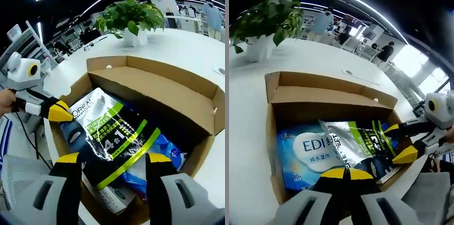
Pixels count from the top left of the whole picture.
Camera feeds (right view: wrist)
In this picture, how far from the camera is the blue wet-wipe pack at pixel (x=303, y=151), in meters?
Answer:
0.138
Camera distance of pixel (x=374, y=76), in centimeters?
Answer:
71.0
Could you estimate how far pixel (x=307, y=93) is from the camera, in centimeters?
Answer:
19.2
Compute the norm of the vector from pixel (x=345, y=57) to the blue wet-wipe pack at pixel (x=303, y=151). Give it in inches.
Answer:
30.7
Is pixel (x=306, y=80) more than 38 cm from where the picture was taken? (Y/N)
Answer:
N
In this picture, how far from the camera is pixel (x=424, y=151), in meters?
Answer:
0.115
